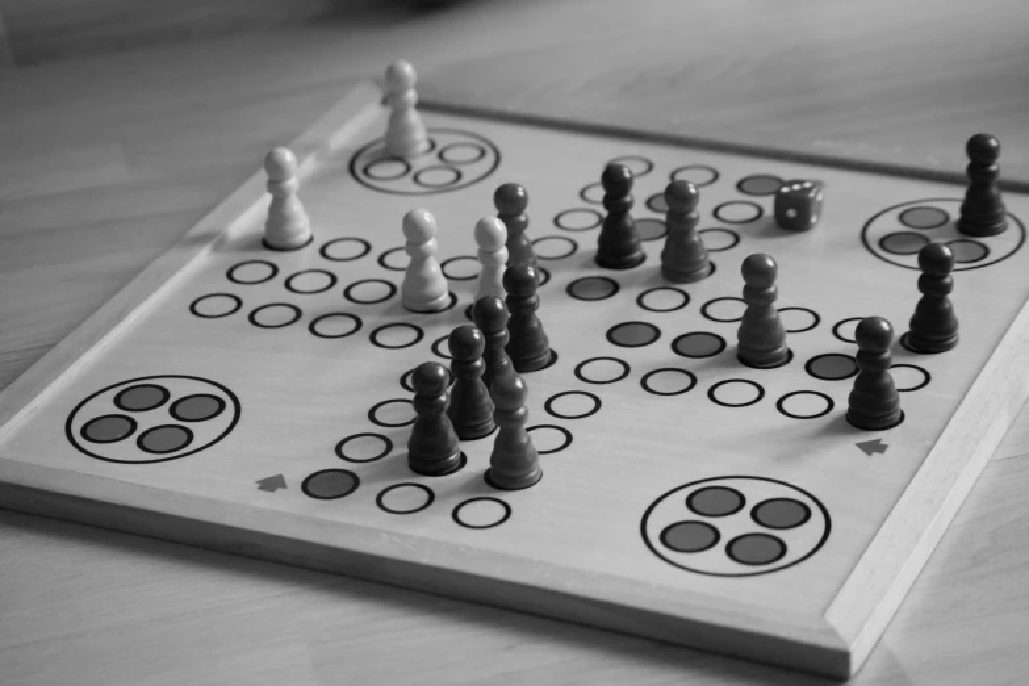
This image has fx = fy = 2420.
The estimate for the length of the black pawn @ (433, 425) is 1.3 in.
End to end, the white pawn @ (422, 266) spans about 1.3 in.
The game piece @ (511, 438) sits 27.4 in from the camera.
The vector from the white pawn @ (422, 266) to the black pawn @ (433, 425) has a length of 4.1 in.
